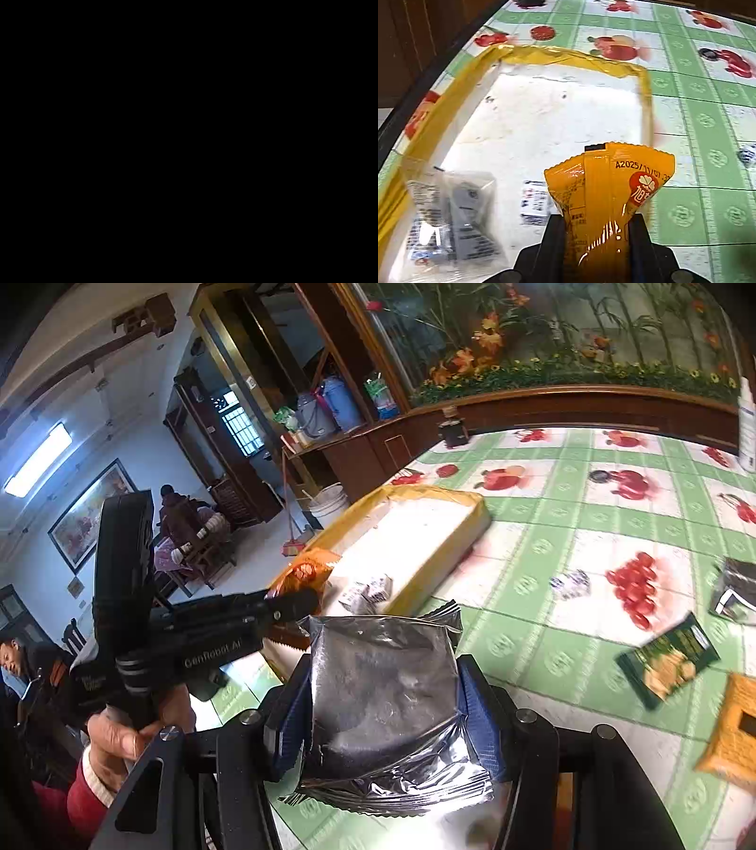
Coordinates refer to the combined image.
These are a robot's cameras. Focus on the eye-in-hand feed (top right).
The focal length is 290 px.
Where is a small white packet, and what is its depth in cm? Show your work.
Position in the image: (534, 204)
Opposite edges: (535, 225), (538, 181)
Size in pixels = √((538 − 535)² + (225 − 181)²) = 44 px
Actual size ≈ 3.5 cm
Depth = focal length × actual size / size in pixels = 290 × 3.5 / 44 = 23.1 cm
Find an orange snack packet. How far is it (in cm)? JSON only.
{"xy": [609, 188], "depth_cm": 11.0}
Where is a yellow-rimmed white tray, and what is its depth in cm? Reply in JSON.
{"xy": [563, 59], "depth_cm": 32.4}
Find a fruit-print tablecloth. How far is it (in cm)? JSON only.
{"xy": [703, 122], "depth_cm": 31.7}
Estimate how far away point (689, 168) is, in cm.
26.8
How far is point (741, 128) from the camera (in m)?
0.317
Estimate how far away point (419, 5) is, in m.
1.081
